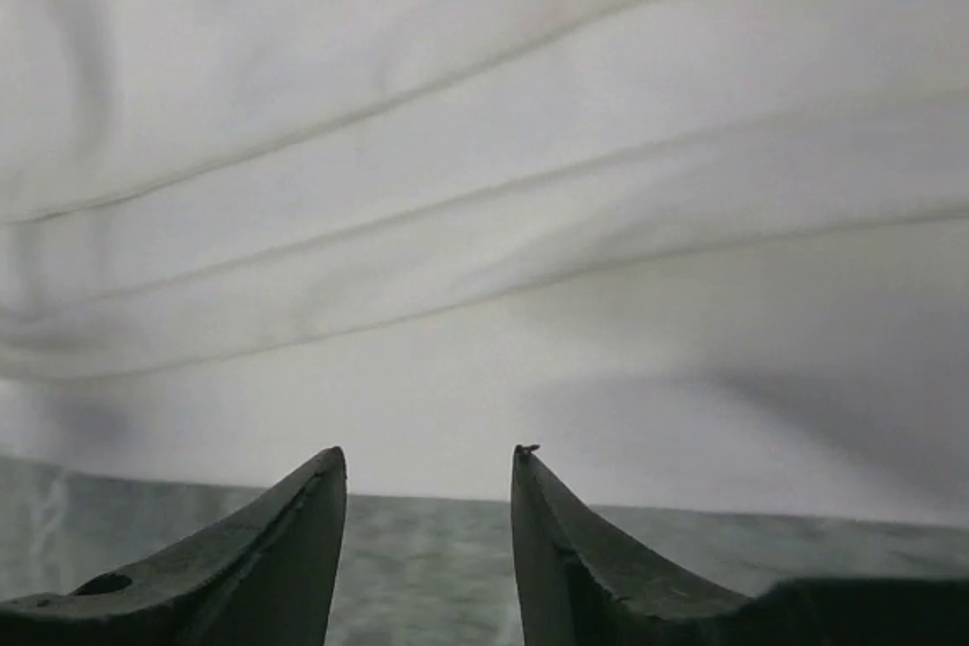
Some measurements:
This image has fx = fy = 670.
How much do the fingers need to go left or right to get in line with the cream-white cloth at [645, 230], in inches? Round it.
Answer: Right: 2 inches.
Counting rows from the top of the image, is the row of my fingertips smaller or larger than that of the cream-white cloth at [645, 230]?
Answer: Larger.
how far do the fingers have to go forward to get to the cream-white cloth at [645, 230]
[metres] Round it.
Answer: 0.05 metres.
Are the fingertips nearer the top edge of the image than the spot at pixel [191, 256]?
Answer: No.
